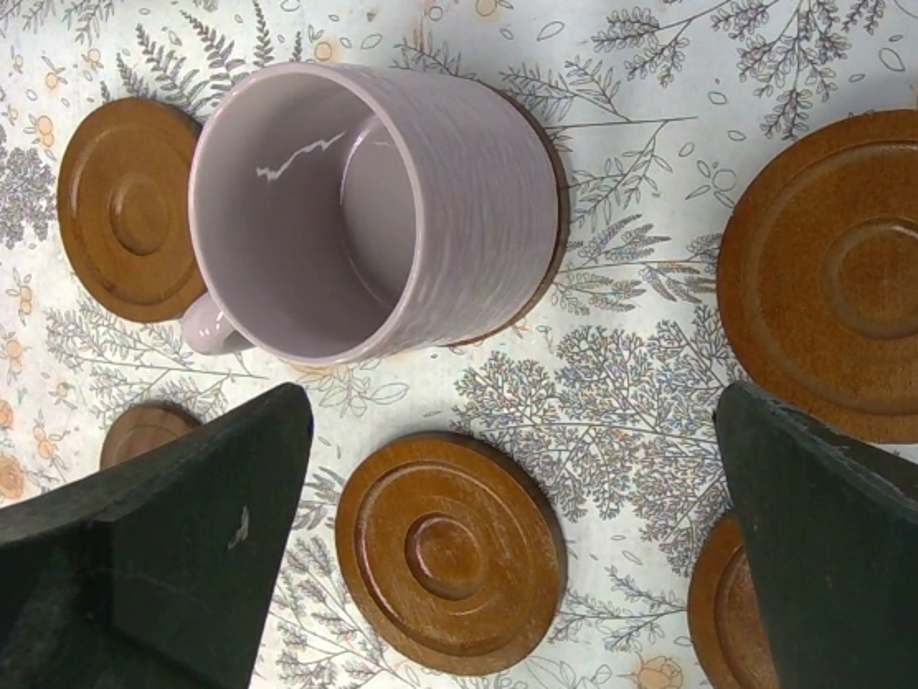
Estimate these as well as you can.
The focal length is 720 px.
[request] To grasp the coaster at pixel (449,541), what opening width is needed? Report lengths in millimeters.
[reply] About 108 millimetres.
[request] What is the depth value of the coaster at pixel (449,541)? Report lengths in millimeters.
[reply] About 317 millimetres.
